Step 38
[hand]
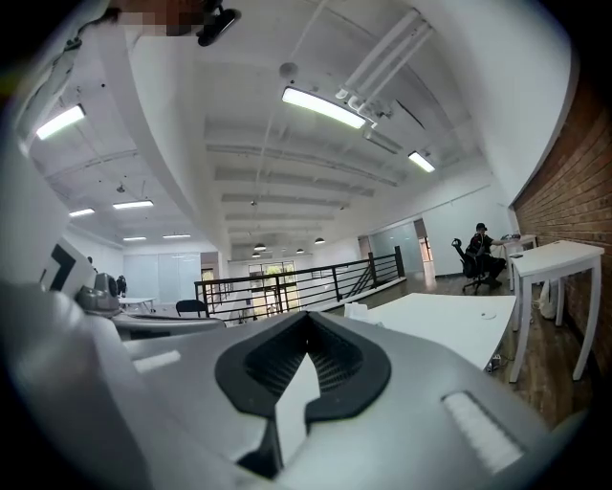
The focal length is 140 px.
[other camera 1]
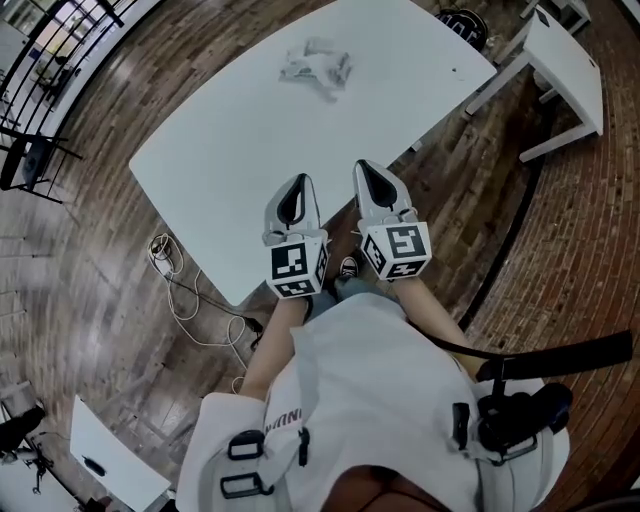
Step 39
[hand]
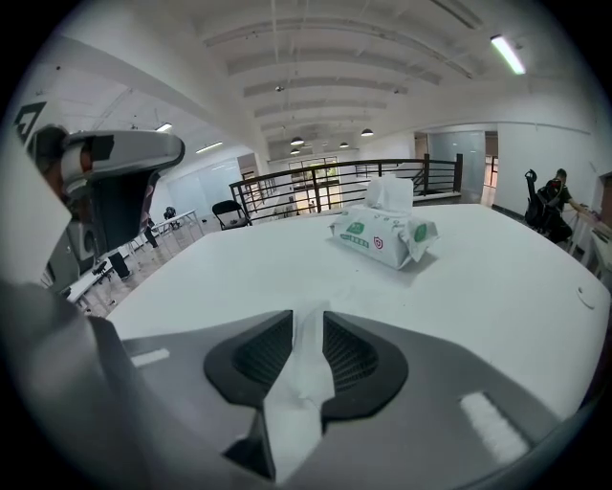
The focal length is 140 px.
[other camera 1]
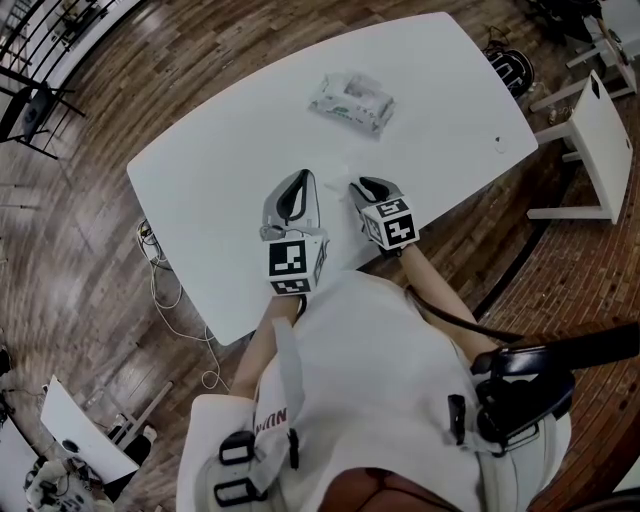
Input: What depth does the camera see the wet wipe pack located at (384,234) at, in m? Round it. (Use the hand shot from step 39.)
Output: 0.2
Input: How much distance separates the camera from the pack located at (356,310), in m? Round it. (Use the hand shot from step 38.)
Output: 0.5
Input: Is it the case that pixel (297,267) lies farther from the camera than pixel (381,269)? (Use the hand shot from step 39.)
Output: yes
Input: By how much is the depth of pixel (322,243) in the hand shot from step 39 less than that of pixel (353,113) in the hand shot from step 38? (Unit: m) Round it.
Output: 1.1
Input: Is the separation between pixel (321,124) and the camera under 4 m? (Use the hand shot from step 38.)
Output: yes
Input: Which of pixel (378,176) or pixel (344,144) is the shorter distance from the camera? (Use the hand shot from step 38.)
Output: pixel (344,144)
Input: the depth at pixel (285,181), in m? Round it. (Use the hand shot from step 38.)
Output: 3.8
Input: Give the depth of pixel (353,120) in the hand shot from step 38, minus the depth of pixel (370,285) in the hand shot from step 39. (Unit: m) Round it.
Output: 1.4
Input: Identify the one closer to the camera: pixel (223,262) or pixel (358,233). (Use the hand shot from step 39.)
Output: pixel (358,233)
